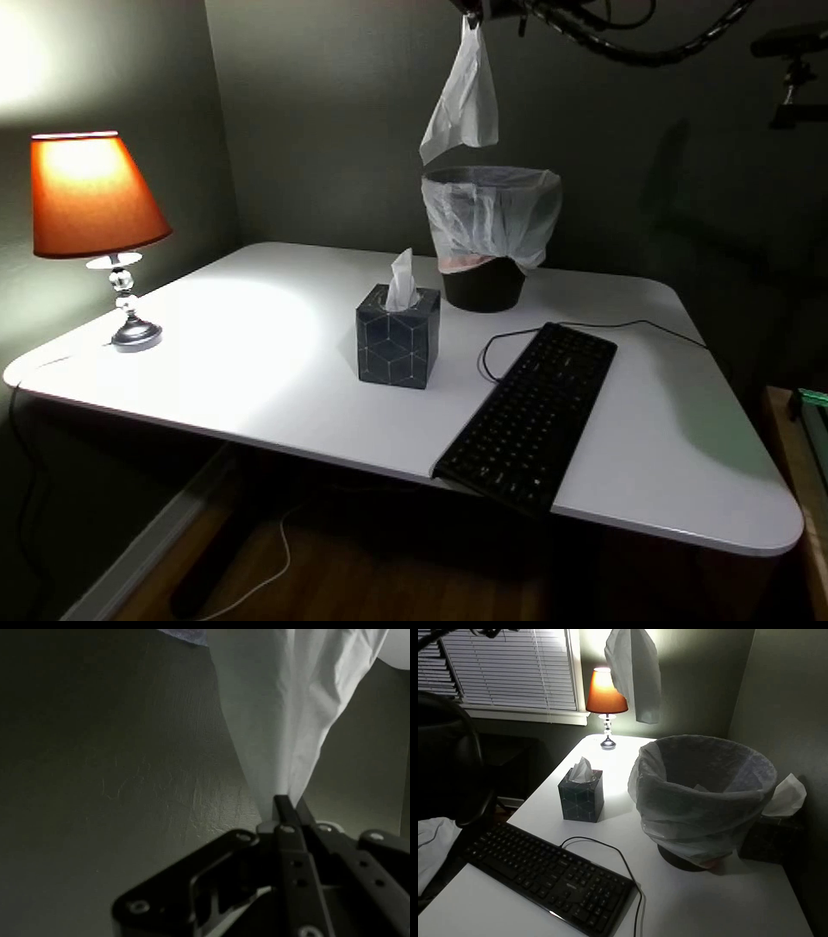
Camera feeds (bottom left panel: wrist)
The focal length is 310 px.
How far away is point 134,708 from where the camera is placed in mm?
549

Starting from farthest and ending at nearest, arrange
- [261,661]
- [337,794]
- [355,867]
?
[337,794] → [261,661] → [355,867]

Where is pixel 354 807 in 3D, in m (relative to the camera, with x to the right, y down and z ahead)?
(0.375, 0.062, 0.763)

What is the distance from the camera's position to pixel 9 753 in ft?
1.564

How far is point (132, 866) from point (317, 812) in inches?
16.88

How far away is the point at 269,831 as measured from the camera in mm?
137

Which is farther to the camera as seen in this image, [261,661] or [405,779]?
[405,779]

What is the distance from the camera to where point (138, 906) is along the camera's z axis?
0.087 metres

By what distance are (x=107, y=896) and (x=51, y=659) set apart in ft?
1.260

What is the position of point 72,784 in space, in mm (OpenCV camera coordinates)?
(-205, 3, 507)

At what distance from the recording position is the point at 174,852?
0.570 metres

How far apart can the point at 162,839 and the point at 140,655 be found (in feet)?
1.064

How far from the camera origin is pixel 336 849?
105 mm

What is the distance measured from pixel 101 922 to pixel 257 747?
125mm

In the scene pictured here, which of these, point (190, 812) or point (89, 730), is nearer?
point (89, 730)

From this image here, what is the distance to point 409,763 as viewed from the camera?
2.784 feet

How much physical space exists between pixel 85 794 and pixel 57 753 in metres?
0.073

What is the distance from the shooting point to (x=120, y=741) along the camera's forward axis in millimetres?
538

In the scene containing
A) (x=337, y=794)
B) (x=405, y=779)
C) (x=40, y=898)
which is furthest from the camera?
(x=405, y=779)

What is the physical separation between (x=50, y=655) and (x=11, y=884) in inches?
13.60

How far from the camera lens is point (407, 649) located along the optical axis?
76.2 centimetres

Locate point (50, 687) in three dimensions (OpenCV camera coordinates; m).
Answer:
(-0.236, -0.145, 0.500)

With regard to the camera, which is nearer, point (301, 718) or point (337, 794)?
point (301, 718)
